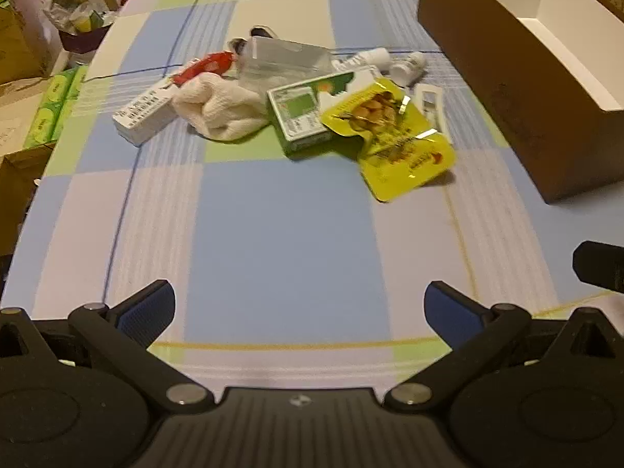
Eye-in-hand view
Pushing the cloth seen at (x=220, y=108) to the brown box seen at (x=592, y=105) moves it, in depth from the camera, closer
the on-screen vertical direction for getting the yellow snack pouch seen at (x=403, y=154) to the small white bottle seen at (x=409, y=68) is up
Horizontal move in the image needed to bring the cloth seen at (x=220, y=108) to the yellow snack pouch: right.
Left/right direction to push the brown box seen at (x=592, y=105) to the cloth seen at (x=220, y=108): left.
